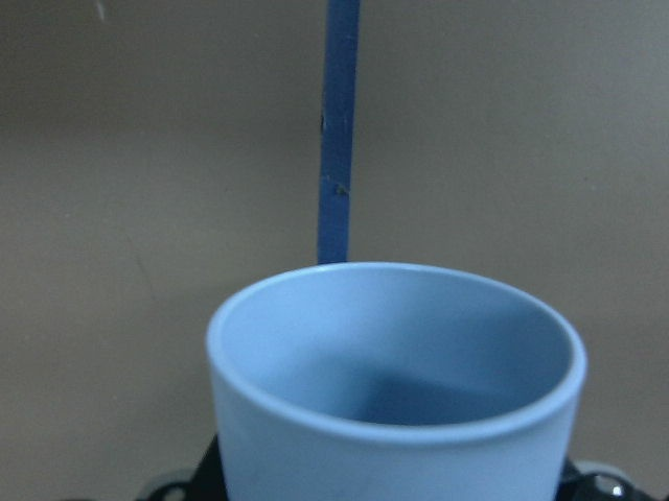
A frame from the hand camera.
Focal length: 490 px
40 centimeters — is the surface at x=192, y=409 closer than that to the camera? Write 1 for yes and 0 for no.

1

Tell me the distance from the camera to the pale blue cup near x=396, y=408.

16.3 centimeters

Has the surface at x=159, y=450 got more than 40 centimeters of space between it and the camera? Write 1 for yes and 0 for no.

0

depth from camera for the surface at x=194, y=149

16.2 centimeters

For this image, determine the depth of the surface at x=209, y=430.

17.5 centimeters

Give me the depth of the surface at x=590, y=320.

17.3 centimeters

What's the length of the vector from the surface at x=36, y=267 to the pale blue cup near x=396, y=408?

13.2 centimeters

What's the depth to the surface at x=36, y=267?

16.6 centimeters

